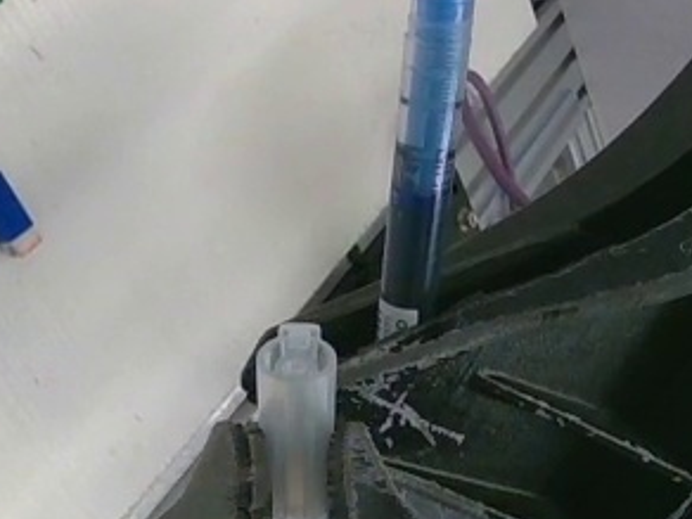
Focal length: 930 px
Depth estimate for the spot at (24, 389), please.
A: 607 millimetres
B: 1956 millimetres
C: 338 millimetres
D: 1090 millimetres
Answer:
C
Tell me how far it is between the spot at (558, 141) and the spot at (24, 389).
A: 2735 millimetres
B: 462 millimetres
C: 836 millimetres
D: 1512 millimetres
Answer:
B
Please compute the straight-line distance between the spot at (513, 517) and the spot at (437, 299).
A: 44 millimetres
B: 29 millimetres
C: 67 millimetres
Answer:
A
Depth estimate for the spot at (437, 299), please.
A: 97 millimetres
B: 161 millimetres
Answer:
B
